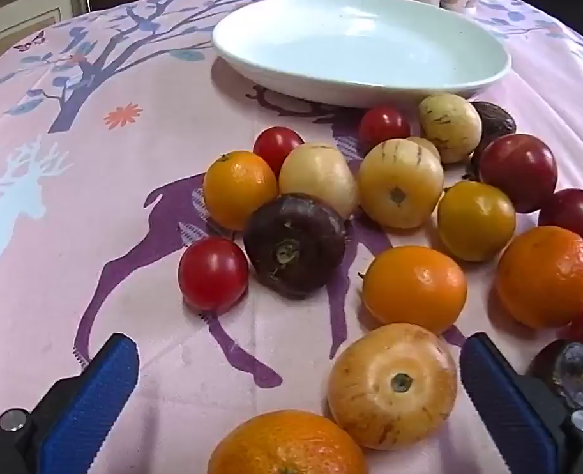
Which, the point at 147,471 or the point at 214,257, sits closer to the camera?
the point at 147,471

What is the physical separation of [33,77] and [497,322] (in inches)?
19.87

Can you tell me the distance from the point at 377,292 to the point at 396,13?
360 millimetres

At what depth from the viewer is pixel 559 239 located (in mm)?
135

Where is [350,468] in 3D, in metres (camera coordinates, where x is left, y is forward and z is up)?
(-0.016, 0.092, -0.063)

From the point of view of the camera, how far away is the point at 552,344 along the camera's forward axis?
0.126 m

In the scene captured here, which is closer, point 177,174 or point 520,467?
point 520,467

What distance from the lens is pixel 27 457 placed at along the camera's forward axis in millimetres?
56

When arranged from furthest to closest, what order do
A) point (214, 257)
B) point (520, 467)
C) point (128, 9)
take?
point (128, 9)
point (214, 257)
point (520, 467)

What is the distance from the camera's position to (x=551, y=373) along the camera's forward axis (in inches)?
4.52

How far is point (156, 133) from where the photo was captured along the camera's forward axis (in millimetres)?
258

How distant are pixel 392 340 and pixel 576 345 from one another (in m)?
0.079

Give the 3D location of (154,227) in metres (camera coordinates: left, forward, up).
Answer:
(0.073, 0.201, 0.005)

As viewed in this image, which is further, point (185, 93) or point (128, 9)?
point (128, 9)

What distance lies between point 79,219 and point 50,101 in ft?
0.653

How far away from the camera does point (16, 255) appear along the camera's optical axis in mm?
188

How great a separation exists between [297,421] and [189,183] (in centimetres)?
15.8

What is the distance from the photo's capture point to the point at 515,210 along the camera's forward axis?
17.0cm

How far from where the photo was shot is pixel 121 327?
0.161 metres

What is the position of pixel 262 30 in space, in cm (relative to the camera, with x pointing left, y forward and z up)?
(2.9, 34.4, 20.0)

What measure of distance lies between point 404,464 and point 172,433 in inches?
3.36

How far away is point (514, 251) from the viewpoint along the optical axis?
0.144m

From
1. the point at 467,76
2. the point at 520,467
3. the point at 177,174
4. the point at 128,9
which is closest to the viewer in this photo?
the point at 520,467
